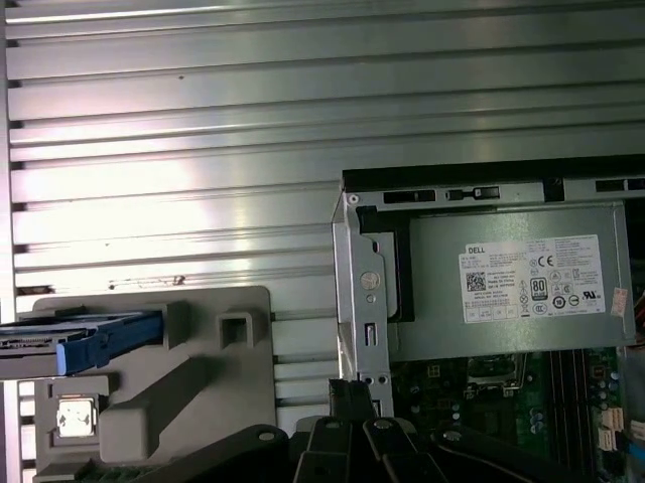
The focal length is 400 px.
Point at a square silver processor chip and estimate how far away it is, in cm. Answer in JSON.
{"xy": [77, 412], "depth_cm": 34.6}
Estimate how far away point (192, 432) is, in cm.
35.9
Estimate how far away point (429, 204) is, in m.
0.206
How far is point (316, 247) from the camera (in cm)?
37.5
